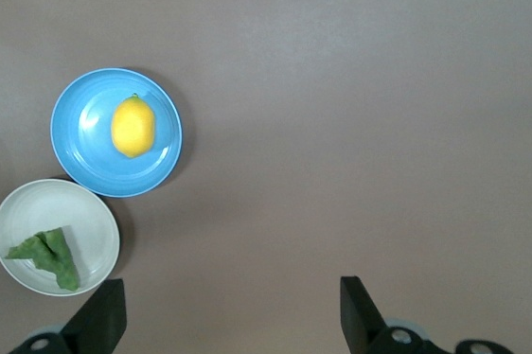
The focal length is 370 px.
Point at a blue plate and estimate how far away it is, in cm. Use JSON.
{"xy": [86, 151], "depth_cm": 57.4}
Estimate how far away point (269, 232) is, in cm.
61.0
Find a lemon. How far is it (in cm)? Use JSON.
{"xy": [133, 126], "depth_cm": 51.5}
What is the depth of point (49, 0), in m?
0.542
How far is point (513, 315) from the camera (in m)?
0.648
